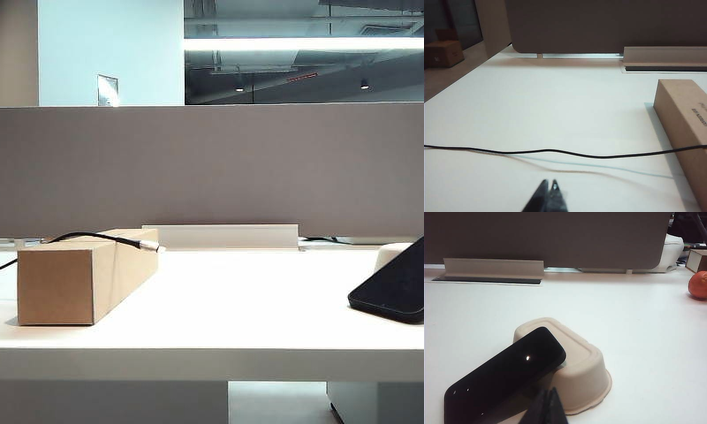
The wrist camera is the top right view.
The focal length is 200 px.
The forward offset of the box at (684, 128) from the gripper's fingertips along the gripper's axis is 0.17 metres.
Compared with the fingertips, the box at (684, 128) sits off to the side by 0.17 metres to the right.
